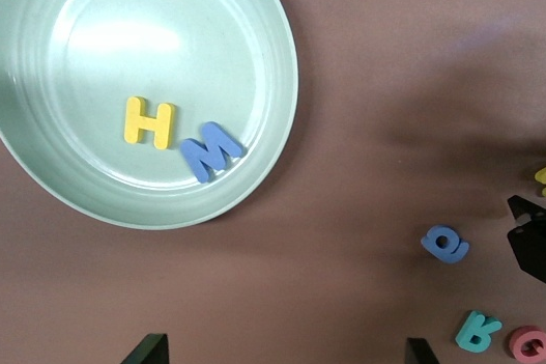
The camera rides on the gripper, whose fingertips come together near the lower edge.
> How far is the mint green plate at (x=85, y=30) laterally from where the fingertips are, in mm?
left: 139
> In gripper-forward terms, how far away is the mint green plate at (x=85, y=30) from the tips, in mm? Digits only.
112
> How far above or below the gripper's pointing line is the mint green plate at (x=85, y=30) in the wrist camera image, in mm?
up: 168
